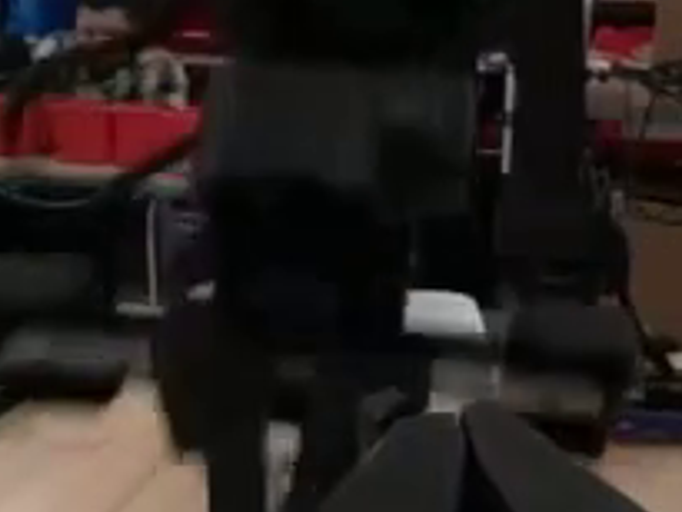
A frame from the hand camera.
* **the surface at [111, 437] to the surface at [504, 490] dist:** 25 in
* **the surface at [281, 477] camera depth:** 11 in
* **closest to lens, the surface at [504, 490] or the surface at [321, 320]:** the surface at [504, 490]
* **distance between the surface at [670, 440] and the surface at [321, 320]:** 20 in
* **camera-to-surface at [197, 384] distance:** 11 in
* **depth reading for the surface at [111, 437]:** 27 in
